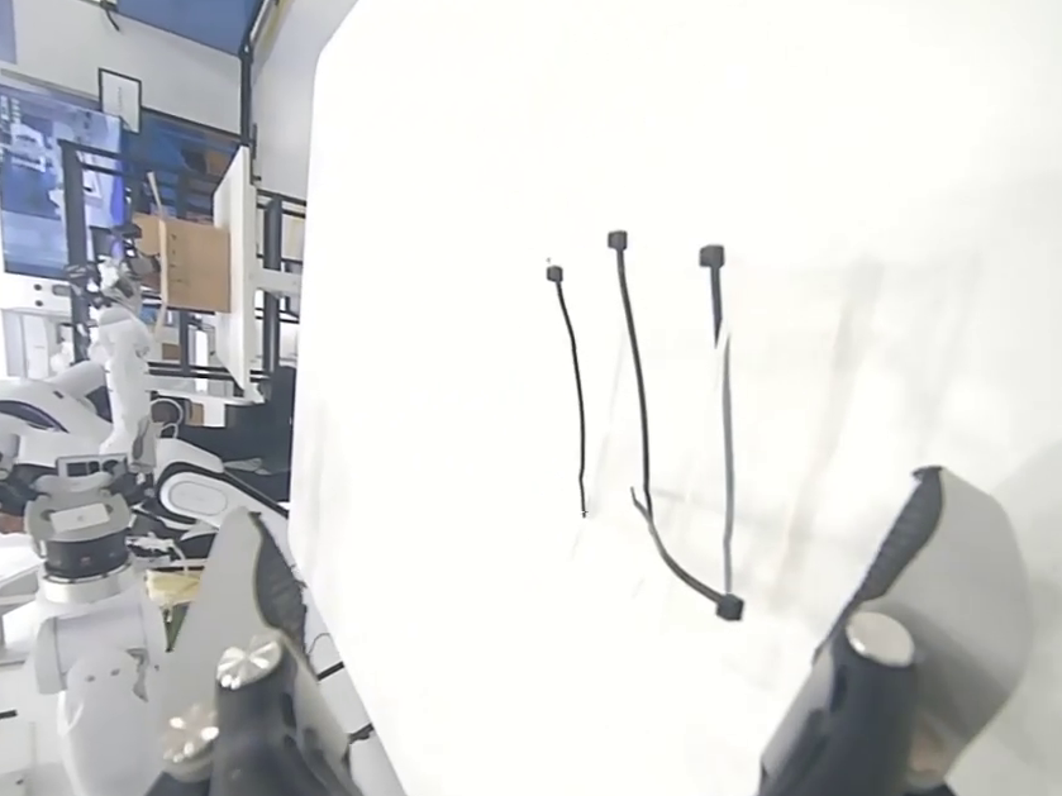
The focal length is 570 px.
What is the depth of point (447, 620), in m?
0.344
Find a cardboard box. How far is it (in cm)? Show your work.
Location: (195, 262)
Opposite edges: (182, 220), (182, 309)
Apparent size = 309 − 220 = 89 px
Real size ≈ 23.7 cm
Distance from the camera = focal length × real size / apparent size = 570 × 23.7 / 89 = 151.8 cm
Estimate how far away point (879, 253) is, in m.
0.140
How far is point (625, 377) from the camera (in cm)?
21.5
